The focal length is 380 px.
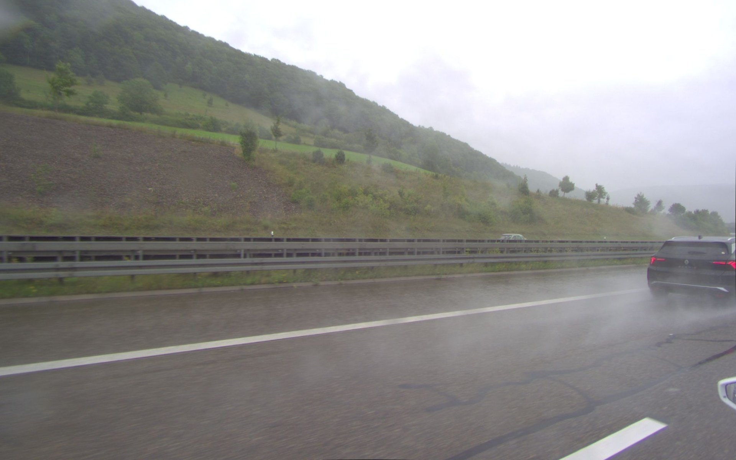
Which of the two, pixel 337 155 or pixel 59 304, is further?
pixel 337 155

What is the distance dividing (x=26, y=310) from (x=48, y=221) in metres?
23.2

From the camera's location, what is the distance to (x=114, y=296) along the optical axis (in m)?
8.42

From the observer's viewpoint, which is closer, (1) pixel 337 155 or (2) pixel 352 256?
(2) pixel 352 256

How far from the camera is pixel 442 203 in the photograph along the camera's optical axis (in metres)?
51.1

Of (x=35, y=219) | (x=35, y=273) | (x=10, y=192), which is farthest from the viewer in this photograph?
(x=10, y=192)

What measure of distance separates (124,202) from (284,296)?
2663 centimetres

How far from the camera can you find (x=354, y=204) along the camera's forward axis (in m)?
42.1

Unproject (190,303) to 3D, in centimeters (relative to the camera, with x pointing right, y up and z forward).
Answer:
(-449, -169, 939)

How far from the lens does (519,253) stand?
15.8m

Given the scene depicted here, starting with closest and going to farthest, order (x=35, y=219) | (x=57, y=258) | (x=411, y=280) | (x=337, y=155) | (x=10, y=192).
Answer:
1. (x=57, y=258)
2. (x=411, y=280)
3. (x=35, y=219)
4. (x=10, y=192)
5. (x=337, y=155)

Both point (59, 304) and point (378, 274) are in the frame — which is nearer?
point (59, 304)

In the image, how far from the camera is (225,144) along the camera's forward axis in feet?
161

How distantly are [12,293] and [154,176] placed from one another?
3148 cm

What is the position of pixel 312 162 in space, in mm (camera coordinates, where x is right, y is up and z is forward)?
(-7924, 9116, 51002)

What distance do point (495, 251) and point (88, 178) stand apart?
112 feet

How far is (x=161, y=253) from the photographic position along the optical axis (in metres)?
10.6

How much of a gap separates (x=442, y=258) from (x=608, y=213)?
6707 mm

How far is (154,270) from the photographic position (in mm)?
9164

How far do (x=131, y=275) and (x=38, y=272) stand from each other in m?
1.68

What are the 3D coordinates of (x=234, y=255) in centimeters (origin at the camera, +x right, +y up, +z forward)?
(-414, -67, 1144)

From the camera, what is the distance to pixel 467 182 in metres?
65.1

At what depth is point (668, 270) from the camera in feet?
24.9
